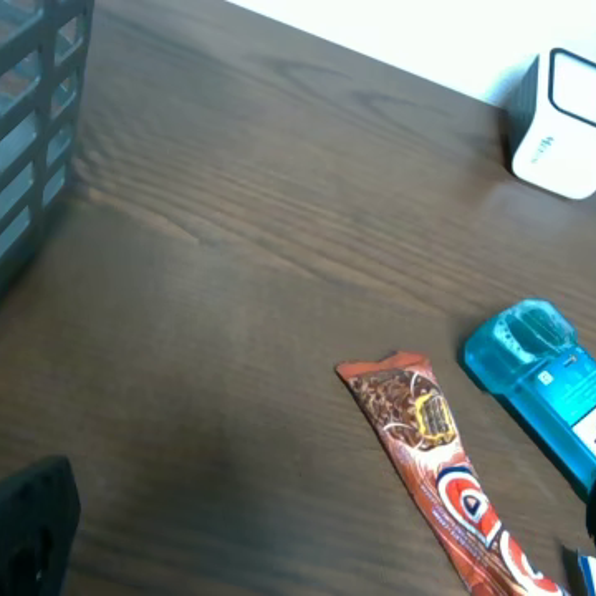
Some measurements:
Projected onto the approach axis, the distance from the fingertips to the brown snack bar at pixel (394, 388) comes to 5.9 inches.
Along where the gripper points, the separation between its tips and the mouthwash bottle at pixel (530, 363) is 6.9 inches.
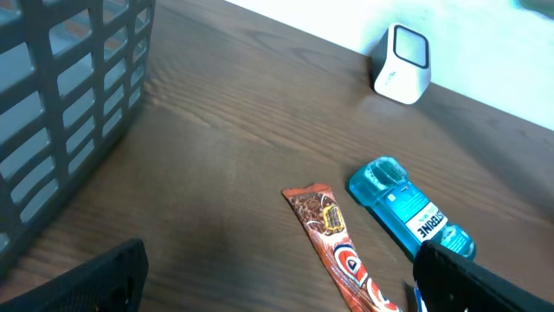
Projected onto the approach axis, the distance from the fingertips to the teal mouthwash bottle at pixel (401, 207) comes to 6.4 inches.
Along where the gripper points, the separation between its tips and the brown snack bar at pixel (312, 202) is 5.9 inches.
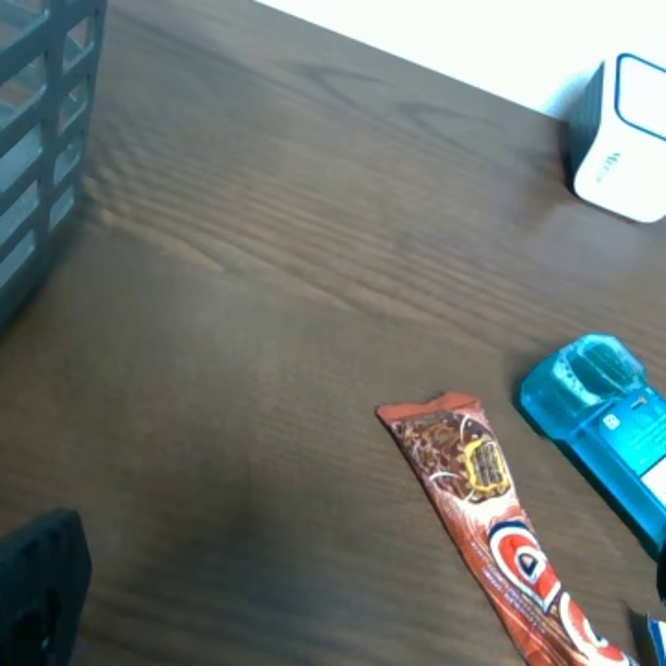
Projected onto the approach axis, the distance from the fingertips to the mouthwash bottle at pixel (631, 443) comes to 6.4 inches.
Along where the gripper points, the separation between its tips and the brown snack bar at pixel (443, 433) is 5.9 inches.
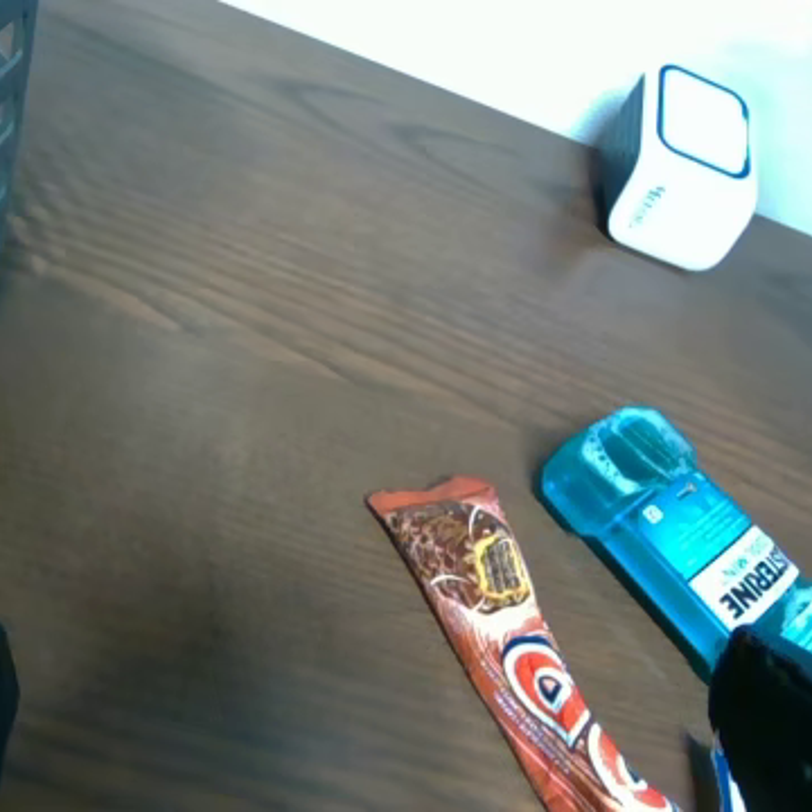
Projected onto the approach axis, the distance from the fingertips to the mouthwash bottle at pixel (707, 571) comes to 6.0 inches.
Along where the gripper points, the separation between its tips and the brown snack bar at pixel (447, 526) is 5.9 inches.
